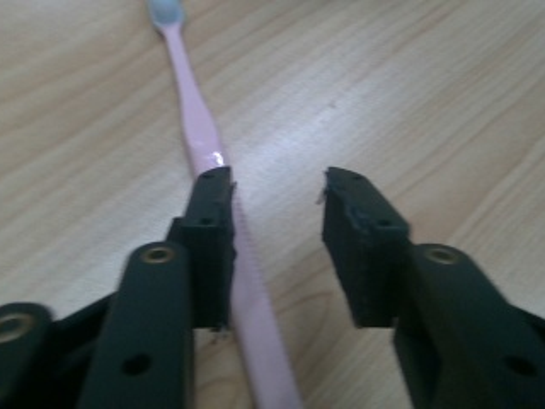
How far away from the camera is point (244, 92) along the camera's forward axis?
0.146 m

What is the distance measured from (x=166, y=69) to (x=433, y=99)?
11.1 centimetres

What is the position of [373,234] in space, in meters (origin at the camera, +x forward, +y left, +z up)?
(0.076, -0.020, -0.006)

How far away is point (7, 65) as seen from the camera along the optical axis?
135mm

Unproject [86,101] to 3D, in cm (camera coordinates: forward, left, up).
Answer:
(13.5, 7.0, 3.9)

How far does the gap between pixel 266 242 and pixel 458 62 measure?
12.0cm

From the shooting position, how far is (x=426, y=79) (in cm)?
16.1

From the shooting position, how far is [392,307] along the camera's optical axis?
80 millimetres

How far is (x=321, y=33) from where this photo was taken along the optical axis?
16.1 centimetres

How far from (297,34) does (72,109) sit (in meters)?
0.096

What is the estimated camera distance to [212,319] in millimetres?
80

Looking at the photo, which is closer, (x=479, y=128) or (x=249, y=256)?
(x=249, y=256)

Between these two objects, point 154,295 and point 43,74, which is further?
point 43,74

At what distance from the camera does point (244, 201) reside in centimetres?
13.2

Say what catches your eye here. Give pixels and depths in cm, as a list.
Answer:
- toothbrush (203, 142): 13.6 cm

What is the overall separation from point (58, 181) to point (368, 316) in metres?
0.109

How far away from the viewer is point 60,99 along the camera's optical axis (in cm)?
13.4

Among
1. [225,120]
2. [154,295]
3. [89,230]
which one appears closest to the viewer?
[154,295]
